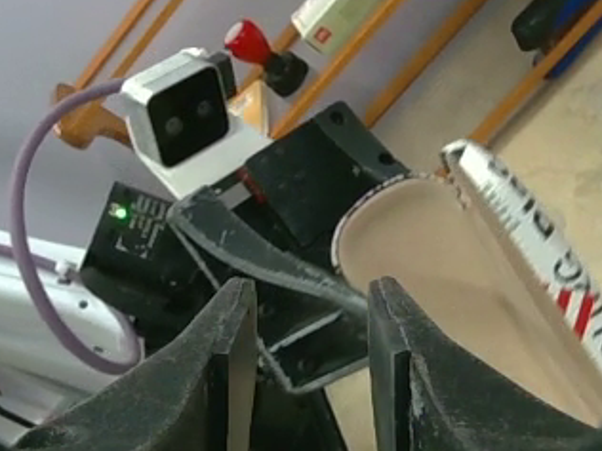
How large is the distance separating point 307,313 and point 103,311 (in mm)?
191

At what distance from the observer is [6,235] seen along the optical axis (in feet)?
1.567

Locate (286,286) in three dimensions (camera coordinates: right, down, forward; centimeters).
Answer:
(-0.6, 2.4, 30.3)

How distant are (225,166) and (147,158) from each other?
0.038 meters

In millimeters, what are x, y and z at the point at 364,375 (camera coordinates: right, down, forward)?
(58, 135, 677)

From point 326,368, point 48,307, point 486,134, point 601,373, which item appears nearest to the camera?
point 601,373

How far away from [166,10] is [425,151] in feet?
0.957

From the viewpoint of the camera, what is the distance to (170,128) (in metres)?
0.344

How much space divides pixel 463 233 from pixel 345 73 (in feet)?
1.842

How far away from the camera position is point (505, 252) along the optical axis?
25.7cm

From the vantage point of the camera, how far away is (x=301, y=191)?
1.169ft

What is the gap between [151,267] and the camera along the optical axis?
0.401 m

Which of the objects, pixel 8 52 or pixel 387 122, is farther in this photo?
pixel 387 122

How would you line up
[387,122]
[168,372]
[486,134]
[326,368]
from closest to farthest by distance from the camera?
[168,372] < [326,368] < [486,134] < [387,122]

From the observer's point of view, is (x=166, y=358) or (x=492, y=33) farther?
(x=492, y=33)

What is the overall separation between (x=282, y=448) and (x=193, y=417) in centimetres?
62.0

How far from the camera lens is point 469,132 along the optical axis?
2.379 feet

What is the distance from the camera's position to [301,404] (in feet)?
2.270

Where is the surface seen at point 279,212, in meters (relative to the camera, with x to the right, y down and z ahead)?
(-0.010, -0.006, 0.351)

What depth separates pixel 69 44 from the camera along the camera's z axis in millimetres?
764

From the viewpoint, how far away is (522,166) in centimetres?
65.1

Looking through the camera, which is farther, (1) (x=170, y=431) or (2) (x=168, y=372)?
(2) (x=168, y=372)

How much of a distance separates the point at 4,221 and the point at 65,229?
0.068m
